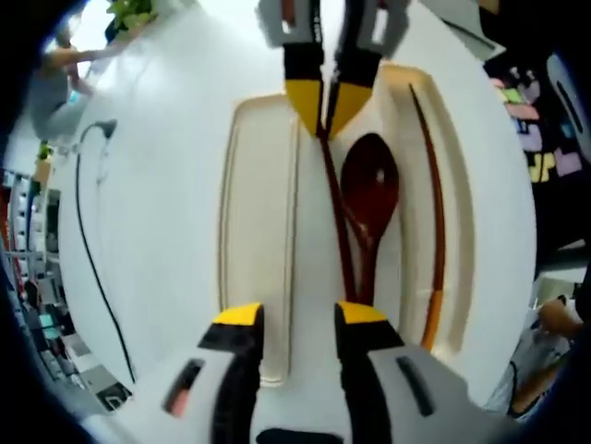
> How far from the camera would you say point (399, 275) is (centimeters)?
11.7cm
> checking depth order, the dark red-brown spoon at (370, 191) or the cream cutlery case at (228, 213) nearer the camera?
The dark red-brown spoon
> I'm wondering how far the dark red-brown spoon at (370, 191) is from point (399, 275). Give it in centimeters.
6.1cm
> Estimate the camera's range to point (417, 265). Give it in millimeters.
115mm
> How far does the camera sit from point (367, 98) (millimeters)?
95mm
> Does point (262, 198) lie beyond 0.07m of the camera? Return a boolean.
True
